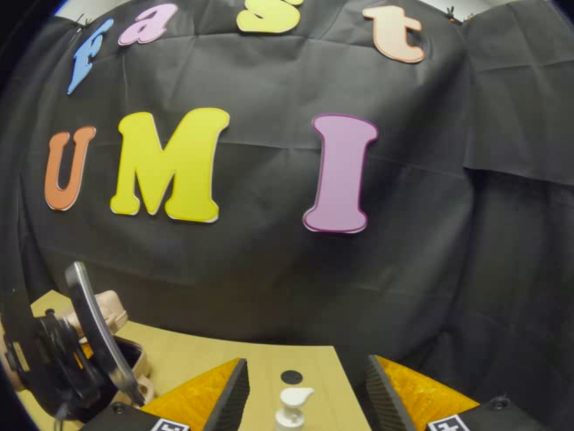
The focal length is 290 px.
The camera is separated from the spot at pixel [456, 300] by 31.2 inches.
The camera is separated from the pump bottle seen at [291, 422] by 12.8 inches.
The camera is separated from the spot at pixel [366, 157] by 28.3 inches.
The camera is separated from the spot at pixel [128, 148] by 28.0 inches.
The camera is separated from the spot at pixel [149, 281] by 28.8 inches.
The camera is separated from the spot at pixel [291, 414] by 13.3 inches.
